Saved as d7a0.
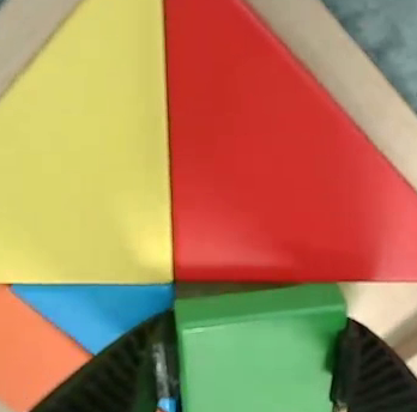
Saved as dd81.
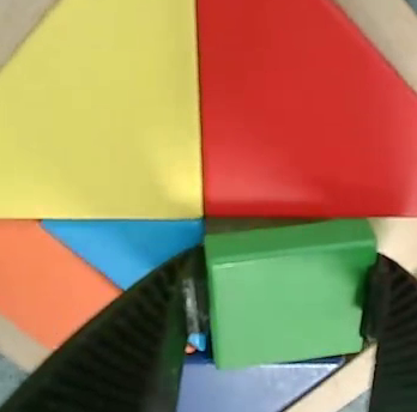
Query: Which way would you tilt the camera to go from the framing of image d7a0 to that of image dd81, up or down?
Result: down
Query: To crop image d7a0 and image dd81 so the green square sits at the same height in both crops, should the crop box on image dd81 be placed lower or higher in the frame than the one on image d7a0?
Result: higher
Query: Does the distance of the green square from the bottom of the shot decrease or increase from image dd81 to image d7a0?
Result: decrease
